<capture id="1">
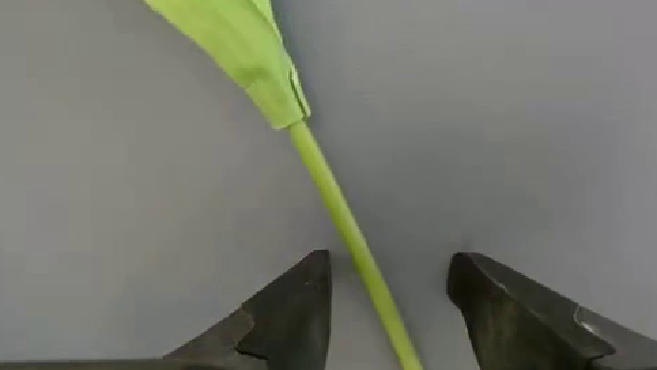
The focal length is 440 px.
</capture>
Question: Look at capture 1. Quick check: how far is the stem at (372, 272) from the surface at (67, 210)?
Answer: Roughly 8.1 cm.

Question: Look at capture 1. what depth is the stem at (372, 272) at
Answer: Roughly 10.9 cm.

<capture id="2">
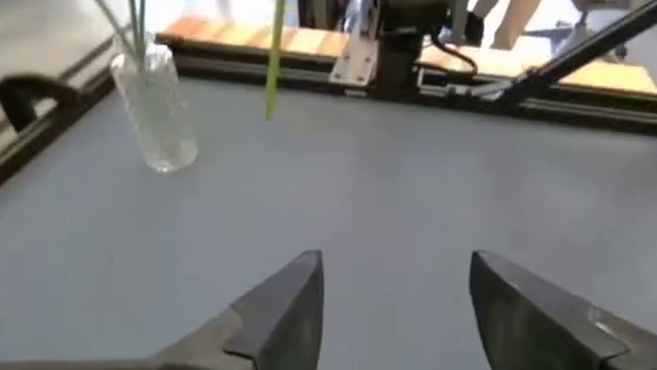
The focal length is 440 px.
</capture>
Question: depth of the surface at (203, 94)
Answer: Roughly 58.8 cm.

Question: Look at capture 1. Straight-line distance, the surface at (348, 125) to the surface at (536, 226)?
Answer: Roughly 5.1 cm.

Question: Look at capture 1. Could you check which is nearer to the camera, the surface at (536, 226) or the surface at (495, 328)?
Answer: The surface at (495, 328).

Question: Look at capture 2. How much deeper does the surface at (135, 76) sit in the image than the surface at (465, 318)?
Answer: Roughly 7.1 cm.

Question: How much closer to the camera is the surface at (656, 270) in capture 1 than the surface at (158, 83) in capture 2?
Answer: 31.8 cm.

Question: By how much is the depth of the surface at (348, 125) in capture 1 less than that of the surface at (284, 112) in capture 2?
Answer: 44.9 cm.

